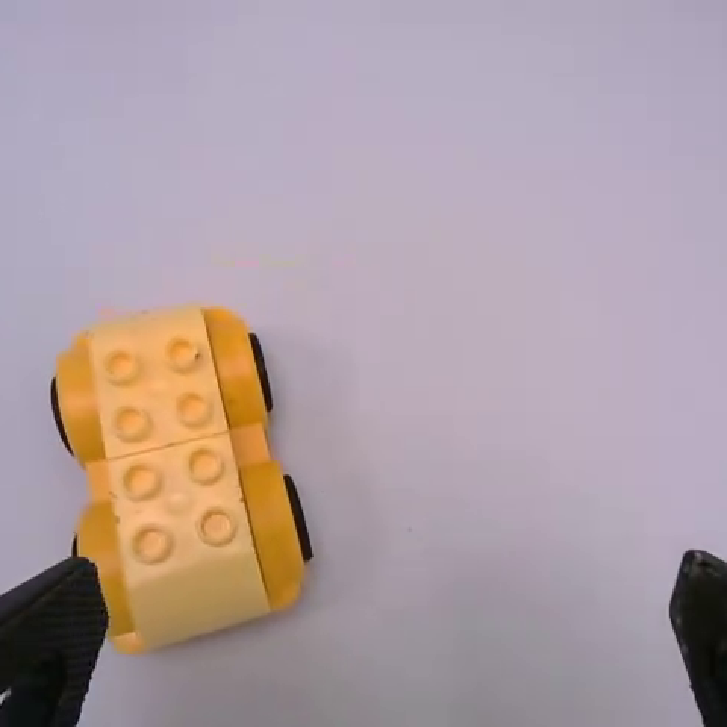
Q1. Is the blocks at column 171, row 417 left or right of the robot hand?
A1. left

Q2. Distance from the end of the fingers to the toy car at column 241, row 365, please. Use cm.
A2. 9.5 centimetres

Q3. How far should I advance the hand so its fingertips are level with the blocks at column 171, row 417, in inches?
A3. 2.6 inches

